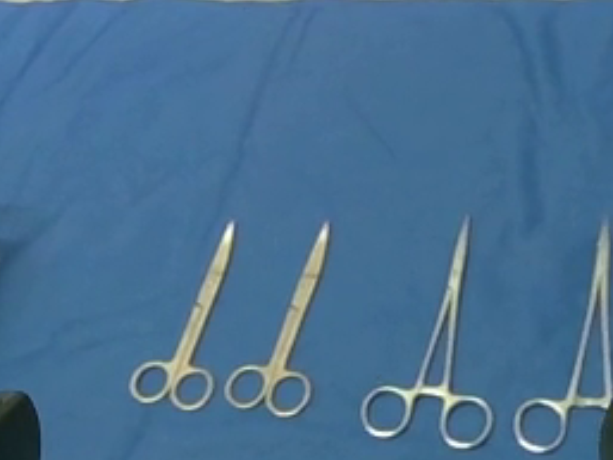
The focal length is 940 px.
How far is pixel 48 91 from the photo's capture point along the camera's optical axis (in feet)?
2.462

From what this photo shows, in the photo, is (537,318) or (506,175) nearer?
(537,318)

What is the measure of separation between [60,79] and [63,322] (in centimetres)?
23.6

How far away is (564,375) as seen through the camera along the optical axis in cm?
50.9

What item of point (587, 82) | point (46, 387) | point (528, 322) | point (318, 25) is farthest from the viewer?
point (318, 25)

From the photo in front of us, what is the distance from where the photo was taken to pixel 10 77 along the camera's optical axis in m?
0.771

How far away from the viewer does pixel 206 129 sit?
27.05 inches

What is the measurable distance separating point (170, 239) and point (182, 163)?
68 millimetres

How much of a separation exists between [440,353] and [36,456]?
0.404 m

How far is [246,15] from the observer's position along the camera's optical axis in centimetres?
75.4

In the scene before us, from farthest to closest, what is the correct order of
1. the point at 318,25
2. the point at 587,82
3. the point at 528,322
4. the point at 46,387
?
the point at 318,25, the point at 587,82, the point at 46,387, the point at 528,322

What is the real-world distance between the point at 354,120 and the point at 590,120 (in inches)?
6.25

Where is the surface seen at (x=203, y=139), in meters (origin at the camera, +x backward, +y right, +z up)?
(-0.681, -0.073, 0.064)

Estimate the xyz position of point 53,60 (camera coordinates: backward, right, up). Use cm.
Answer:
(-77.2, -20.5, 13.7)

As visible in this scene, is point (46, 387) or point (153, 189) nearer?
point (46, 387)

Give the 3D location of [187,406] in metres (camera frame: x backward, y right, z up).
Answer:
(-0.548, -0.070, -0.104)

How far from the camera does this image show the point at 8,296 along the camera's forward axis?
0.632 meters

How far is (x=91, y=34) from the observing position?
2.568ft

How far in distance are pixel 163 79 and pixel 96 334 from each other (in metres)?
0.227

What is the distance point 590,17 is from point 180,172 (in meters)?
0.311

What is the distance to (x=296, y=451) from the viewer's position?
0.517 meters

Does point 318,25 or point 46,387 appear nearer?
point 46,387

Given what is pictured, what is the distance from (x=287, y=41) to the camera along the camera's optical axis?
726mm
